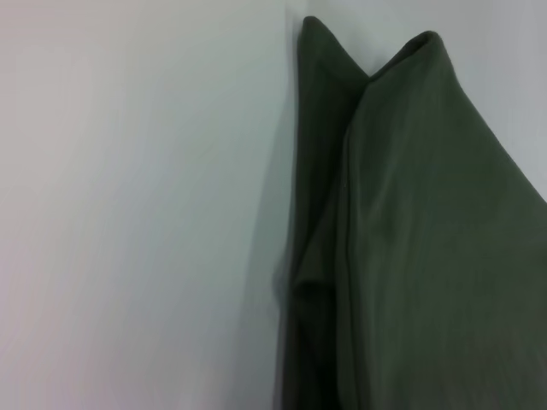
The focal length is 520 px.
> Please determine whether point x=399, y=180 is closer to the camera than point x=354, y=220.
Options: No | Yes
No
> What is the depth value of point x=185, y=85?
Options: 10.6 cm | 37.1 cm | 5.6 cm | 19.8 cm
19.8 cm
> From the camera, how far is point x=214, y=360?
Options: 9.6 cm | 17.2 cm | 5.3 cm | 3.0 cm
17.2 cm
